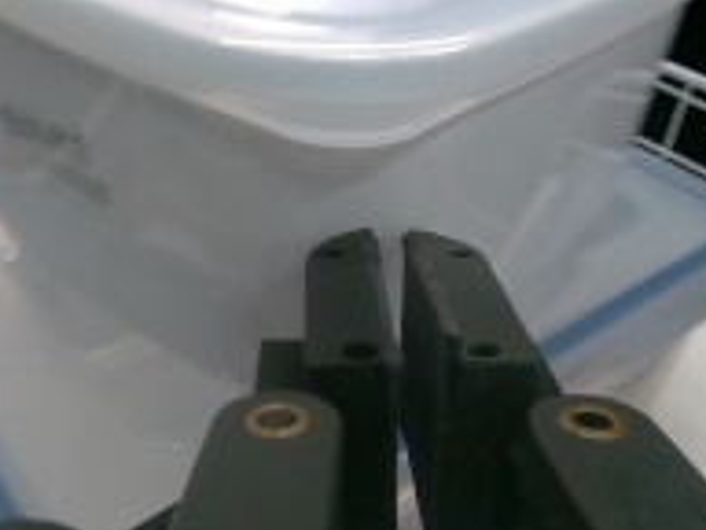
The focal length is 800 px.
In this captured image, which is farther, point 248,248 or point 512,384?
point 248,248

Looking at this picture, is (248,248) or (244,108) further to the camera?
(248,248)

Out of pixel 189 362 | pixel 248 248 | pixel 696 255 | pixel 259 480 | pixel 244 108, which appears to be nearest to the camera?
pixel 259 480

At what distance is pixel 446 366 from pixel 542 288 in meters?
0.099

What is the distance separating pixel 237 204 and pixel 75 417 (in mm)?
46

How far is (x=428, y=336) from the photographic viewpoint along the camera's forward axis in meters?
0.094

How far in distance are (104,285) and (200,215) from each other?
0.041m

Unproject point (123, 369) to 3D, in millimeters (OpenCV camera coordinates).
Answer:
(-42, 19, 144)

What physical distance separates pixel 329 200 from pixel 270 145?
0.012 m

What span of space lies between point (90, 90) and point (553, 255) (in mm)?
108

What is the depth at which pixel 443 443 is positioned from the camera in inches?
3.34

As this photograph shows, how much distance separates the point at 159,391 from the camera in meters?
0.139

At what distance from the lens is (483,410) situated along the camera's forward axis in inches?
3.25

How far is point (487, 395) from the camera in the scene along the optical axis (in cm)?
8.2

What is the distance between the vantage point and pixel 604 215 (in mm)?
201

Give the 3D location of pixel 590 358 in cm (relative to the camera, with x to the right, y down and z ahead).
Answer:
(5.0, 2.0, 17.0)

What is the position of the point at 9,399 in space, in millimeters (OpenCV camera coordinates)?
(-60, 24, 136)

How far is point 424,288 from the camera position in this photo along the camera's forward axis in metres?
0.097

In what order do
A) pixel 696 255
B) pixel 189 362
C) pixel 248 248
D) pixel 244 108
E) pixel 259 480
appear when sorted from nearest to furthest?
pixel 259 480 → pixel 244 108 → pixel 248 248 → pixel 189 362 → pixel 696 255

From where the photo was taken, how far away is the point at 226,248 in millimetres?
127

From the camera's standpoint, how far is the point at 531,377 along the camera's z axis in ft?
0.268

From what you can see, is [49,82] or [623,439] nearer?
[623,439]

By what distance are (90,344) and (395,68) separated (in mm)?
79
